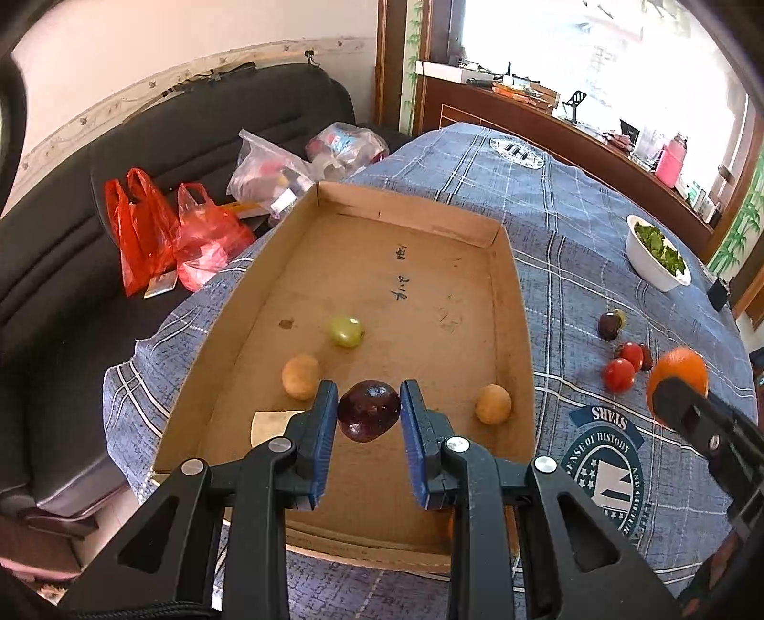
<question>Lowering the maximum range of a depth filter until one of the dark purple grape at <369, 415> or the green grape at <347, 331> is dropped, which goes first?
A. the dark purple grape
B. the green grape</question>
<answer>B.</answer>
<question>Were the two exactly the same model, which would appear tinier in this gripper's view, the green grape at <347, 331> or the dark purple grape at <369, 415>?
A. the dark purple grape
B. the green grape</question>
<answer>B.</answer>
